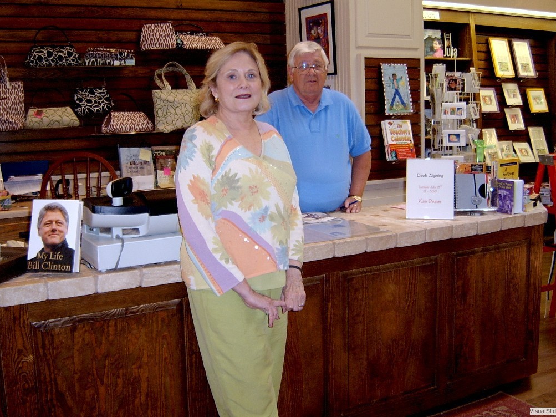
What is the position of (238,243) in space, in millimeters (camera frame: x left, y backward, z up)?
(126, -1806, -110)

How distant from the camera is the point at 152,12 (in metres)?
4.84

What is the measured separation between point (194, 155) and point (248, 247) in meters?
0.33

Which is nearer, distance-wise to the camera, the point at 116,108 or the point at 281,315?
the point at 281,315

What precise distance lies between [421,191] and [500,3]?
4473 mm

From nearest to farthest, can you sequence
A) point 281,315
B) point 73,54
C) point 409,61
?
point 281,315, point 73,54, point 409,61

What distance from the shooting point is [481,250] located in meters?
2.86

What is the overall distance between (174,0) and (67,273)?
11.9 feet

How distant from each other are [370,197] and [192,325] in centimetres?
320

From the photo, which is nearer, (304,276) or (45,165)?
(304,276)

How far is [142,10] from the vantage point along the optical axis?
15.7ft

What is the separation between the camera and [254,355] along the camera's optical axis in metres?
1.82

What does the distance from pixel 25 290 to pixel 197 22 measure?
147 inches

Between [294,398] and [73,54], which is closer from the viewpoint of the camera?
[294,398]

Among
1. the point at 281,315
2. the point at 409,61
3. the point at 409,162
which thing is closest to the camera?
the point at 281,315

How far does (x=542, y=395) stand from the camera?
3026 mm

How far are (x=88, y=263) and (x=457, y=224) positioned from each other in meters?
1.69

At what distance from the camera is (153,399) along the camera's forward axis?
2.08m

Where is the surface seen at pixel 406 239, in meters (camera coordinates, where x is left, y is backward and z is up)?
(-0.58, -2.59, -0.14)

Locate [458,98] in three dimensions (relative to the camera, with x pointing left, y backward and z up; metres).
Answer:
(-1.47, -4.67, 0.90)

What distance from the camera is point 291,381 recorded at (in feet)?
7.74

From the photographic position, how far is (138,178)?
15.1ft

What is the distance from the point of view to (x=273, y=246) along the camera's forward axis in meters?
1.85
